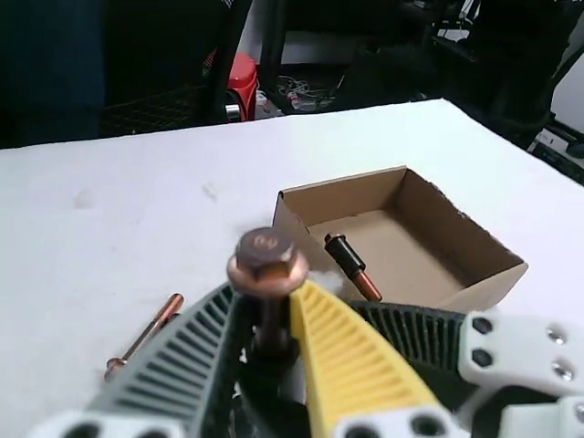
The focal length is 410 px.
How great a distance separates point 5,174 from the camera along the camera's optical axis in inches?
15.06

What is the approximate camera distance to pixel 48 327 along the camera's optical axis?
276mm

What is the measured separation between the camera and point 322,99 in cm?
240.2

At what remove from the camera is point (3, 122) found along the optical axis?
1.447 ft

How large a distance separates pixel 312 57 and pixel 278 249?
8.659 feet

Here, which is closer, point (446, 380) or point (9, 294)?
point (446, 380)

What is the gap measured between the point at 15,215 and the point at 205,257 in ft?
0.533

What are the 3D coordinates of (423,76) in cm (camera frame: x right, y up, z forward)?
(60.8, 66.1, 192.3)

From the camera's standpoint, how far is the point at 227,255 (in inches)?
13.87

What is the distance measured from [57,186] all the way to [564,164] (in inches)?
107.87

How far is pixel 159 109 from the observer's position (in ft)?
2.287

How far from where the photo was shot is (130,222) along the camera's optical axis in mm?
363

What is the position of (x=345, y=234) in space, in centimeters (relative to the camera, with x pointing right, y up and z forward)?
(5.0, -1.6, 39.6)

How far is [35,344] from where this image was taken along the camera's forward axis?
265 mm

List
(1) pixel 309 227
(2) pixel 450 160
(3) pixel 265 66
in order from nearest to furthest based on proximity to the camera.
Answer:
1. (1) pixel 309 227
2. (2) pixel 450 160
3. (3) pixel 265 66

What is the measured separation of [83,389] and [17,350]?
52 millimetres

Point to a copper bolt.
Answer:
(269,259)

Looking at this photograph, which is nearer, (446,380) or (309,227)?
(446,380)
